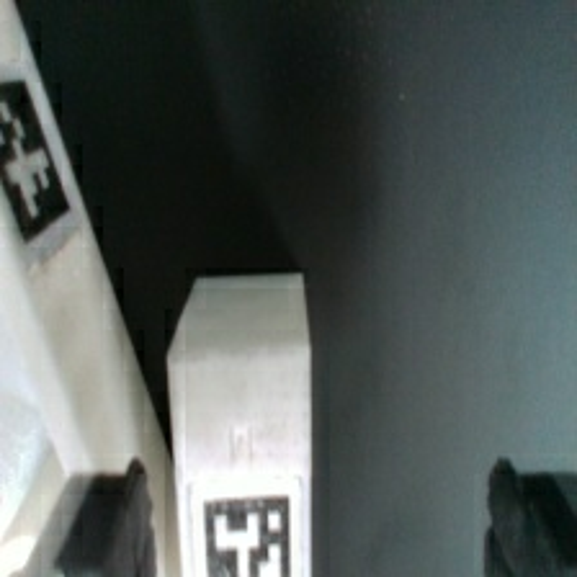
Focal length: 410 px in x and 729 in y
> the depth at the spot at pixel 52,464?
The spot at pixel 52,464 sits about 12.0 cm away.
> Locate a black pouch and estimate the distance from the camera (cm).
I'd need a view that shows the black pouch, and this one doesn't.
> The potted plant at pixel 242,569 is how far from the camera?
There isn't a potted plant in this view.
> Say the depth of the spot at pixel 104,55.
Its depth is about 10.3 cm.
